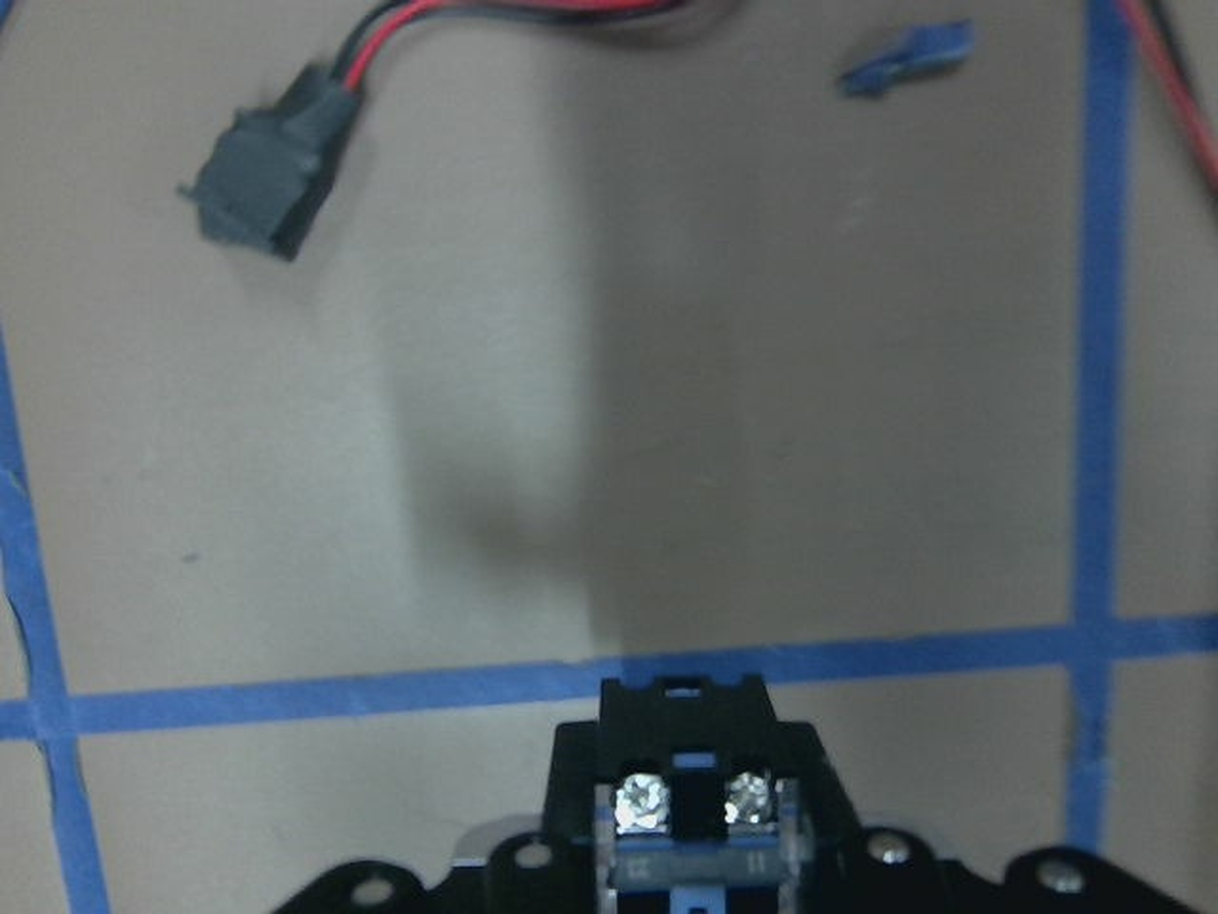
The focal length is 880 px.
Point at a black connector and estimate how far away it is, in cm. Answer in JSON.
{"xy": [259, 191], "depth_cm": 17.1}
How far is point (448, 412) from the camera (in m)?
0.193
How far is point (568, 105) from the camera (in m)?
0.182
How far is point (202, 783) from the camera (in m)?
0.208
